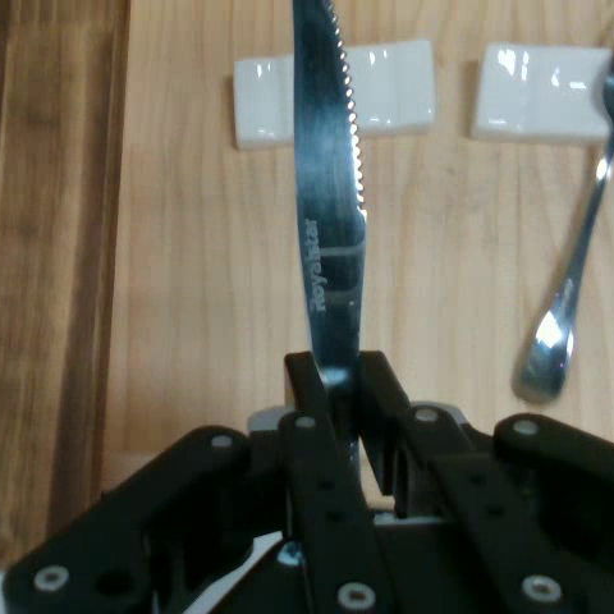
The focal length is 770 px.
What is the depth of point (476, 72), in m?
0.402
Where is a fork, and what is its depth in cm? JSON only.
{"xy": [543, 370], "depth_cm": 37.1}
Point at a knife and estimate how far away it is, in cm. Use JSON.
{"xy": [328, 152], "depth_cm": 17.7}
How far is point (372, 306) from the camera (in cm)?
39.1
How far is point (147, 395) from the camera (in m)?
0.402
